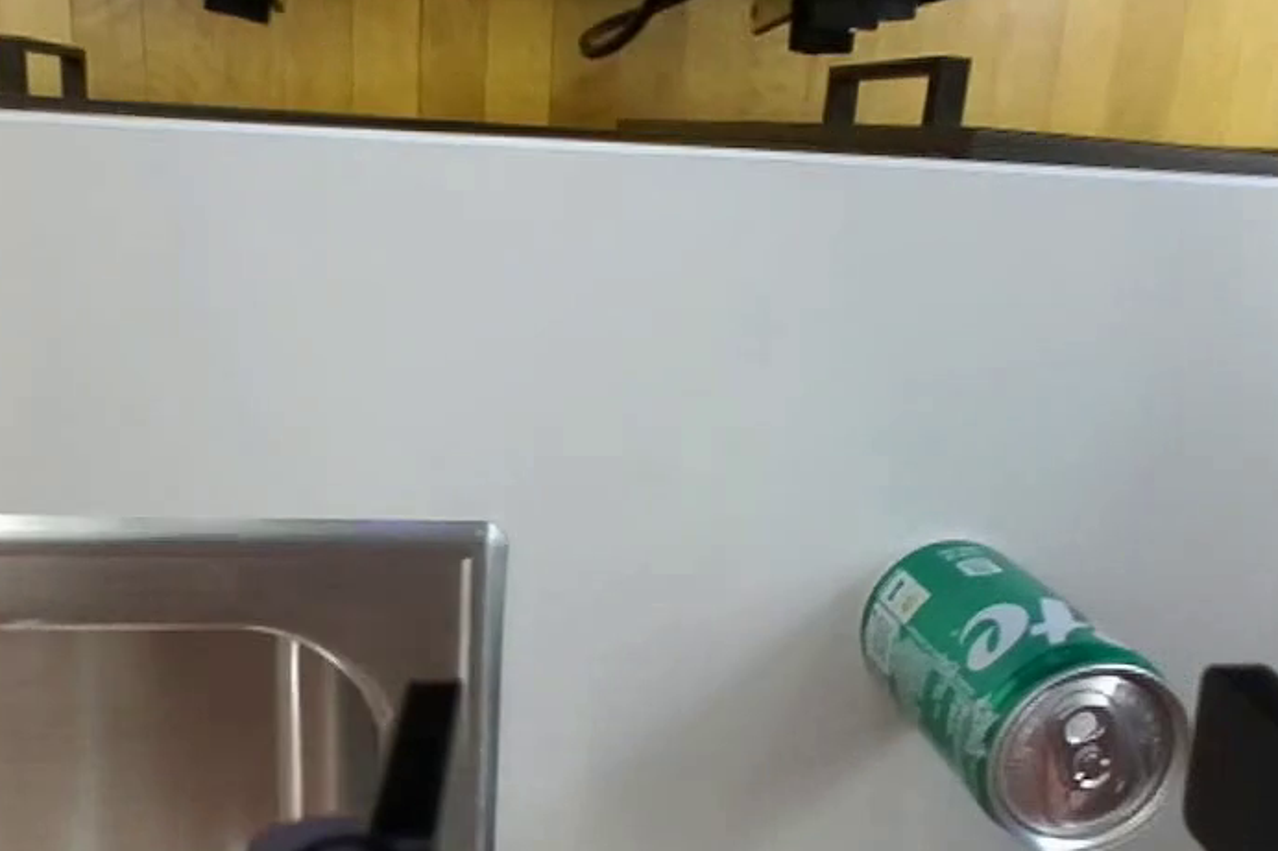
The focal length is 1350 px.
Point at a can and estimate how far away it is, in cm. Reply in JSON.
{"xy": [1044, 706], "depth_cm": 34.3}
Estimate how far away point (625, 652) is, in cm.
43.1
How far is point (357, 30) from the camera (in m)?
1.189
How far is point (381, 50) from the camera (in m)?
1.198
